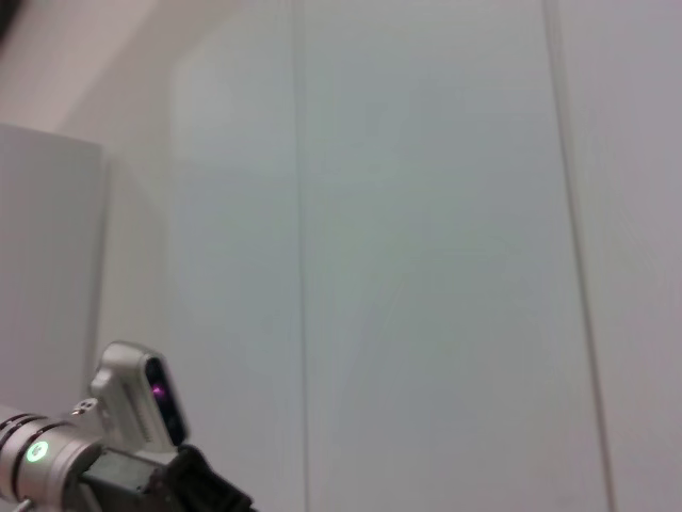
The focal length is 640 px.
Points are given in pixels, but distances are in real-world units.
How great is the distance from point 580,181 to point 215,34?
755mm

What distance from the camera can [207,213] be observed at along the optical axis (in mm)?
1024

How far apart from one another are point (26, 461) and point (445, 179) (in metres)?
0.42

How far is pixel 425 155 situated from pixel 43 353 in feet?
3.26

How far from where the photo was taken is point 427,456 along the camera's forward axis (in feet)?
1.97

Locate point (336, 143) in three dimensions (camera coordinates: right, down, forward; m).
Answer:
(-0.014, -0.137, 0.771)

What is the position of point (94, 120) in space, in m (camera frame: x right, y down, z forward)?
(-0.615, -0.335, 1.576)

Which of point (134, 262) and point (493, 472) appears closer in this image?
point (493, 472)

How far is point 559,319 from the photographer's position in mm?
516

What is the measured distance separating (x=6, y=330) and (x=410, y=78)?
100.4cm

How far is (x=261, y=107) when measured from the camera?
3.034ft

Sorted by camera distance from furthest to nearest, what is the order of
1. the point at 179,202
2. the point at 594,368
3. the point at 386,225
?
the point at 179,202, the point at 386,225, the point at 594,368

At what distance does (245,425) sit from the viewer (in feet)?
2.82

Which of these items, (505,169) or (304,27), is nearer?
(505,169)

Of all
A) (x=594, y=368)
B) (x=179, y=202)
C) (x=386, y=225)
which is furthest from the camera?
(x=179, y=202)

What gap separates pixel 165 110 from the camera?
4.003 ft

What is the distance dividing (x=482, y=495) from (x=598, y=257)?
22.2cm

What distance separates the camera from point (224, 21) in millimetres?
1057

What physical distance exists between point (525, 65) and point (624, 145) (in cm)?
12.5

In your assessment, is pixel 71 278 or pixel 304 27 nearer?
pixel 304 27

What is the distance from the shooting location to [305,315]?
78.2cm

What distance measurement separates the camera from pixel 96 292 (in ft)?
4.61

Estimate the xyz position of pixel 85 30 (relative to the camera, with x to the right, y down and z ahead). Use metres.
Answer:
(-0.702, -0.609, 1.743)
